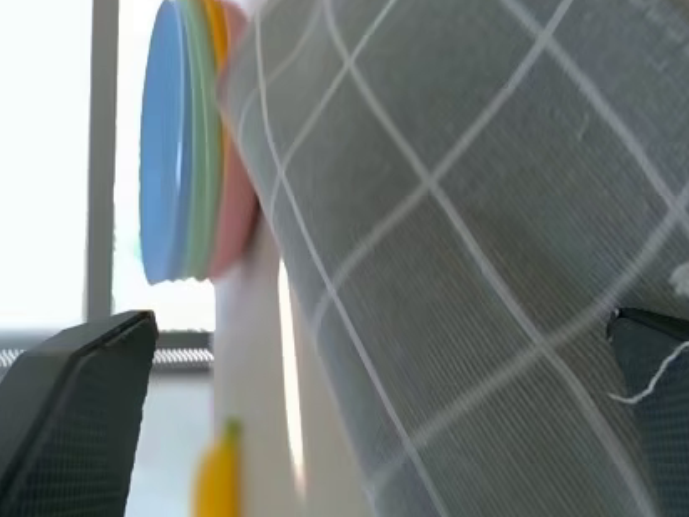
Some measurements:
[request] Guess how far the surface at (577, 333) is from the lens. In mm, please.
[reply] approximately 107 mm
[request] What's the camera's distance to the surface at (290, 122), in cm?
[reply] approximately 18.8 cm
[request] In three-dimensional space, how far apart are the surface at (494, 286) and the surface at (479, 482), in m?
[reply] approximately 0.035 m
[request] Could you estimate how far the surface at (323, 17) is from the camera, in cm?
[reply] approximately 18.2 cm
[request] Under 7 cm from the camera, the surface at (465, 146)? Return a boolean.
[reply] false
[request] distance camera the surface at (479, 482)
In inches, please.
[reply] approximately 4.6 in
